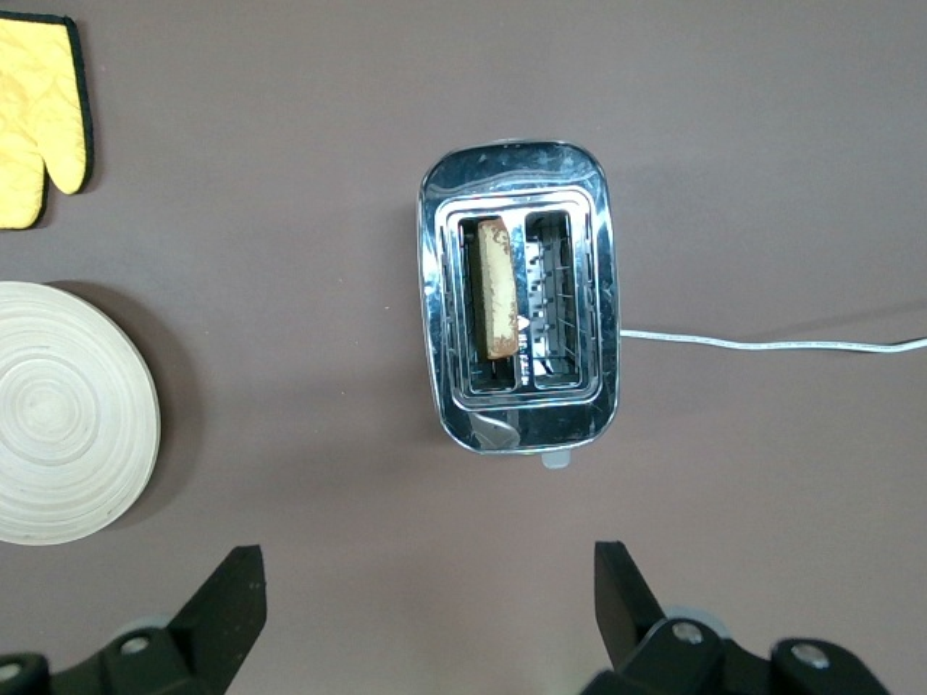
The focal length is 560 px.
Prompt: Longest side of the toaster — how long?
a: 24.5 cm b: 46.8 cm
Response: a: 24.5 cm

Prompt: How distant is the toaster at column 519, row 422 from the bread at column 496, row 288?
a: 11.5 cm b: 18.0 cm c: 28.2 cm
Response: a: 11.5 cm

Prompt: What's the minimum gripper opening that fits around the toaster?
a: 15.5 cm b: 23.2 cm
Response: a: 15.5 cm

